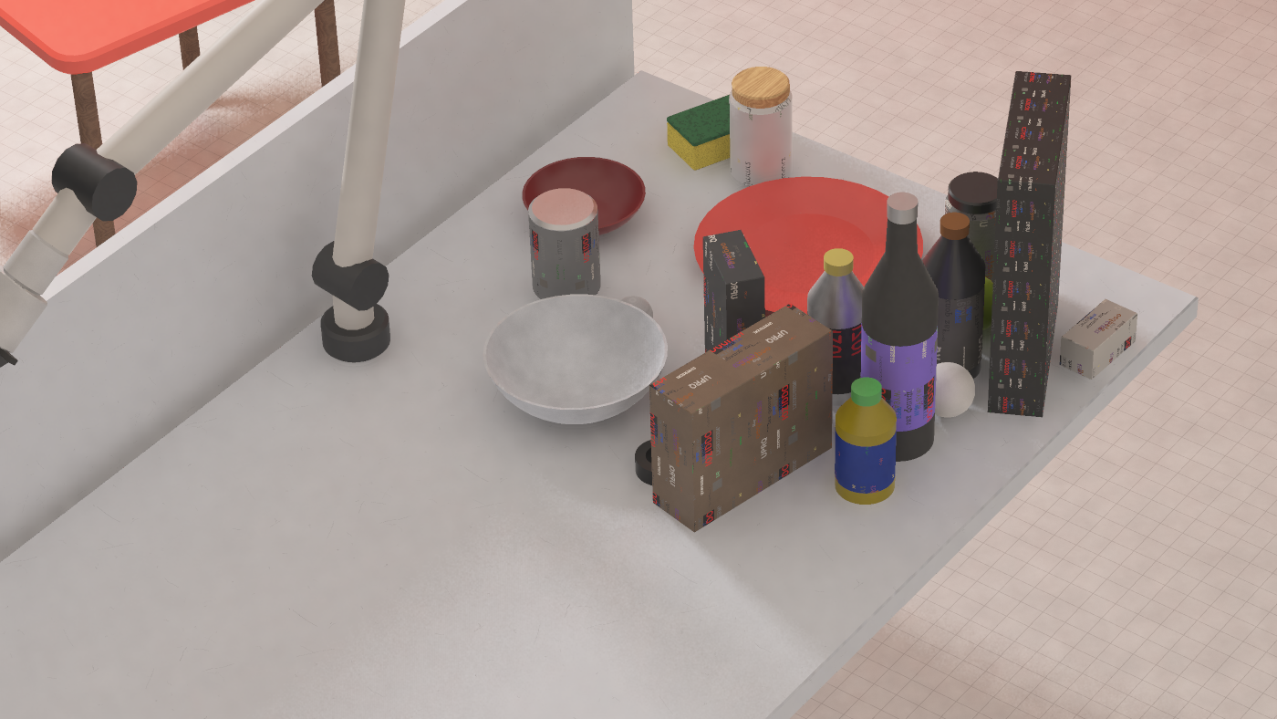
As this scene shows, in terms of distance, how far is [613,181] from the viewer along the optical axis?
4100 mm

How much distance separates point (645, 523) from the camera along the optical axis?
3674 mm

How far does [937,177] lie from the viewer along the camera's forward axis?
17.282 feet

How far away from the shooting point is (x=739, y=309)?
12.244 feet

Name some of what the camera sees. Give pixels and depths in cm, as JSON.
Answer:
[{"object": "box", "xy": [1028, 243], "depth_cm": 364.9}, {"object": "ball", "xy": [953, 390], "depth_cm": 375.2}]

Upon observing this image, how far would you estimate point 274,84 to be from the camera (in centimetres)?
549.5

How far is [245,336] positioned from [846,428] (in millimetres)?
676

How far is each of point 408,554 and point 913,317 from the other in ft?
1.82

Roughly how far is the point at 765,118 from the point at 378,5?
1.783 feet

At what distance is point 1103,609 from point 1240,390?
0.48 meters

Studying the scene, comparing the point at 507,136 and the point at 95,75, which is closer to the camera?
the point at 507,136

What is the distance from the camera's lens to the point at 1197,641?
450.2cm

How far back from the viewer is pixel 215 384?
12.709 ft

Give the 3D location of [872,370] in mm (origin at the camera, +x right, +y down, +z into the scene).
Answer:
(234, 11, 3679)

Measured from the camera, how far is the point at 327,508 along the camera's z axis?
12.152ft

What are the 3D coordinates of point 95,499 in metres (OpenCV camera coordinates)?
(-0.551, 0.142, 3.724)

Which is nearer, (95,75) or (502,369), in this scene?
(502,369)

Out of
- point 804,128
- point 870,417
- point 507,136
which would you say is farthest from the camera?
point 804,128
